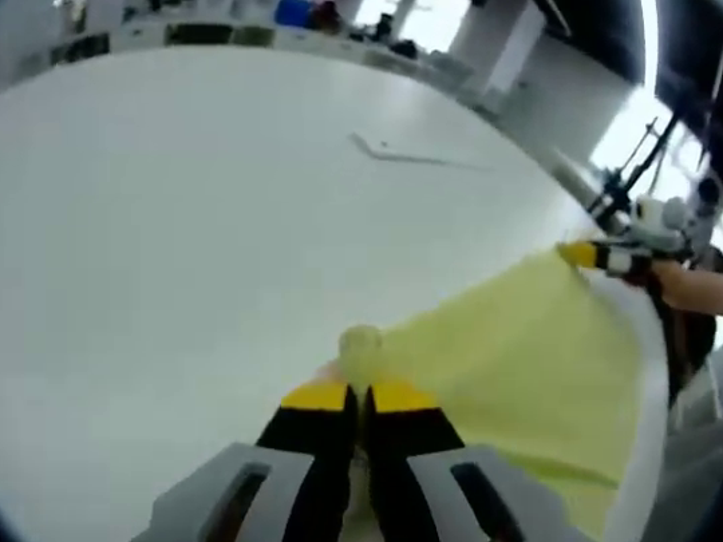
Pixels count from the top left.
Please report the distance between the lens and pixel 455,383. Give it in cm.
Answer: Pixel 455,383 sits about 14cm away.
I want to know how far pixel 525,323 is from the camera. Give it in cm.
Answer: Pixel 525,323 sits about 19cm away.
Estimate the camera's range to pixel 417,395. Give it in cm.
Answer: I'd estimate 9cm.
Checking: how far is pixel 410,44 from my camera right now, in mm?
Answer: The camera is 2147mm from pixel 410,44.
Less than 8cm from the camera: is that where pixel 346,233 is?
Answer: No.
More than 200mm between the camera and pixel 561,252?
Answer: Yes.
